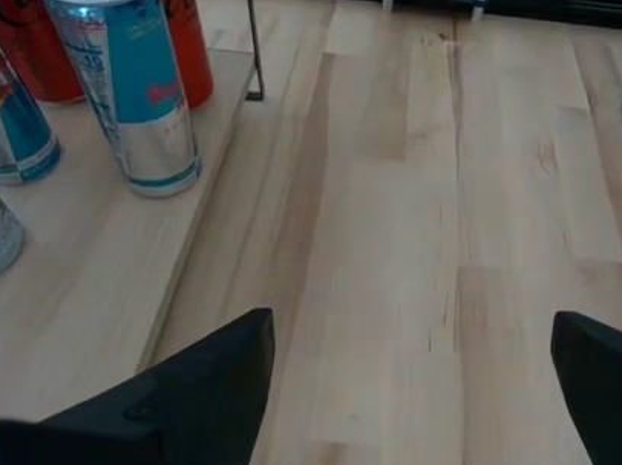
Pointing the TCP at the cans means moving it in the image up.
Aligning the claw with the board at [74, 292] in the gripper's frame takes 7.5 in to the left and 2.5 in down.
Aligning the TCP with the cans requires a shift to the left.
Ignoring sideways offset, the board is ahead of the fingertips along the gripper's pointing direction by 6.5 in.
